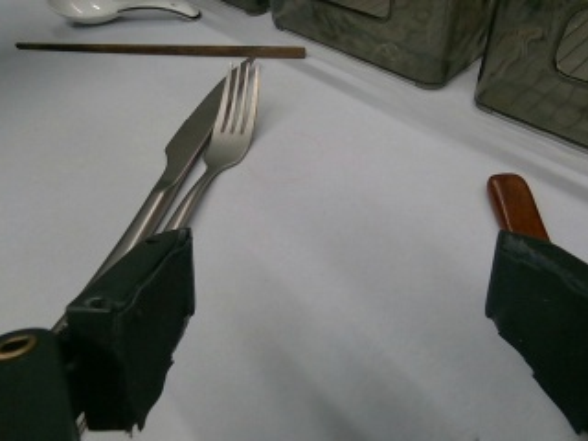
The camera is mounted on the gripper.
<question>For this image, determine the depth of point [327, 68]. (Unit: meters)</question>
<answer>0.256 meters.</answer>
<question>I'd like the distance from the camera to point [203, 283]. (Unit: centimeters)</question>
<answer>16.3 centimeters.</answer>
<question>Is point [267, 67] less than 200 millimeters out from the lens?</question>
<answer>No.</answer>
